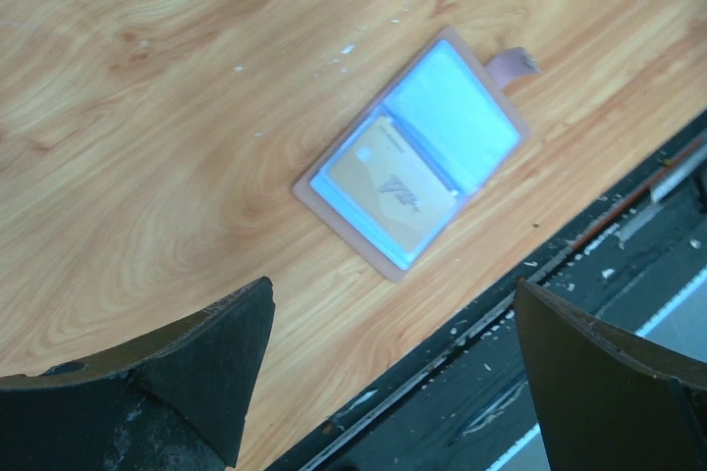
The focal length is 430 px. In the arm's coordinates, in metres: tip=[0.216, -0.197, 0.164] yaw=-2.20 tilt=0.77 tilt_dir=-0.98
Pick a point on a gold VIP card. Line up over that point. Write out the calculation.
Gold VIP card: at (379, 172)
Where the gripper would land: (323, 226)
Error right in the picture ≈ 0.037 m
Error up in the picture ≈ 0.037 m
Picture right, in the arm's axes = (cos(yaw), sin(yaw)) = (cos(-2.20), sin(-2.20)) = (-0.589, -0.808)
Picture up, in the arm's axes = (-sin(yaw), cos(yaw)) = (0.808, -0.589)
Move = error right * picture right + error up * picture up = 0.037 * (-0.589, -0.808) + 0.037 * (0.808, -0.589) = (0.008, -0.052) m
New position = tip + move = (0.216, -0.197) + (0.008, -0.052) = (0.224, -0.249) m
Distance to move = sqrt(0.008^2 + (-0.052)^2) = 0.053 m
Lined up already (within 0.02 m)? 0.053 >= 0.02, so no
